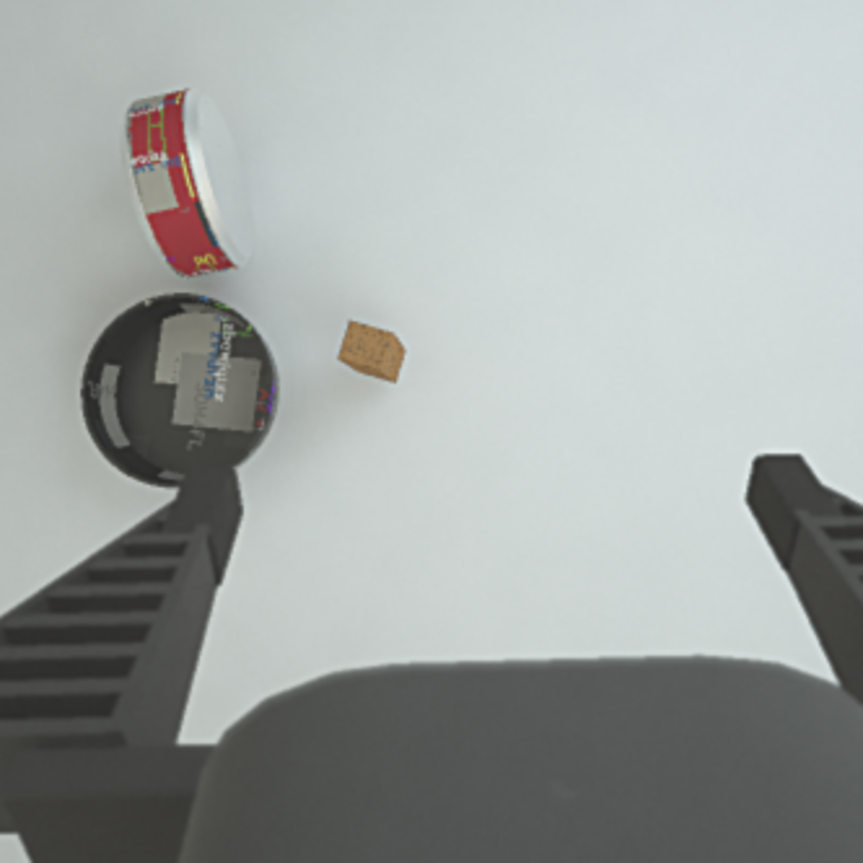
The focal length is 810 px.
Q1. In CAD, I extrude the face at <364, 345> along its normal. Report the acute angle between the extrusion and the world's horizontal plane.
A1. About 90°.

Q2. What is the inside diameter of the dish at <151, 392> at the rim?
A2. About 90 mm.

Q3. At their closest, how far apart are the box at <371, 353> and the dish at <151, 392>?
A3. About 37 mm.

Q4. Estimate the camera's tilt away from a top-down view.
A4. About 3°.

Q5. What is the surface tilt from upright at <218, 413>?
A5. About 90°.

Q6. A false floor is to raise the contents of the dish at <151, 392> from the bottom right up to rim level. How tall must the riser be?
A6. About 25 mm.

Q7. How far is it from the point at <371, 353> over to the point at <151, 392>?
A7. About 136 mm.

